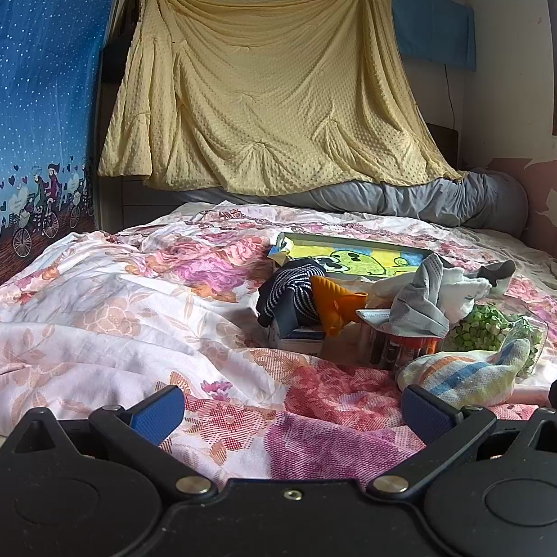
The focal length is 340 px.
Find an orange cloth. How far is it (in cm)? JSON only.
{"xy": [334, 303], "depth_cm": 35.8}
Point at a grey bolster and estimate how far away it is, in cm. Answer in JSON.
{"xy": [437, 199], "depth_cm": 126.4}
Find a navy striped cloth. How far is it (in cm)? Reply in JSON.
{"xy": [291, 285], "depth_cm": 35.9}
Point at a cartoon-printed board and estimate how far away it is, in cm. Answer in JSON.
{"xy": [361, 260], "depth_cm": 70.4}
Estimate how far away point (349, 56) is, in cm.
148.2
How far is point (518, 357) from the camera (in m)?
0.231
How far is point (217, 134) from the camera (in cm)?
129.3
